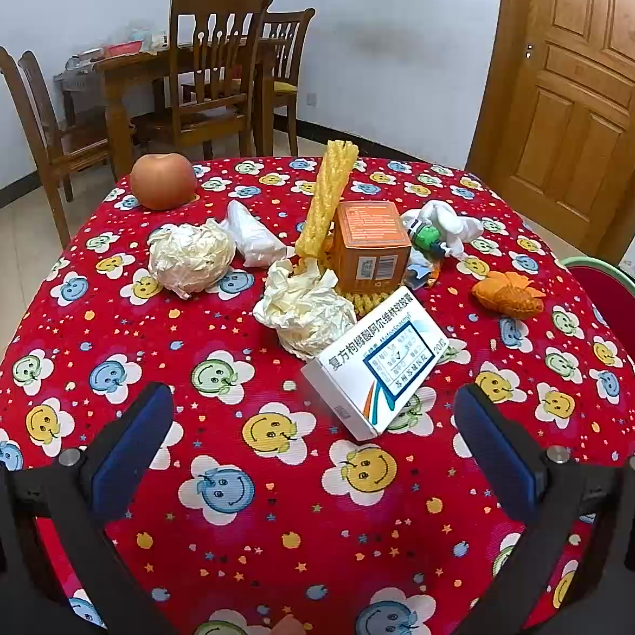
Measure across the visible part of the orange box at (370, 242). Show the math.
Actual span: about 6.5 cm
Endpoints: (370, 201), (370, 293)
Span in the image = 293 - 201 = 92 px
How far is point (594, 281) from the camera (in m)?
0.382
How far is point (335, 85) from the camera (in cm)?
184.2
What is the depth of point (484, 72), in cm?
122.8
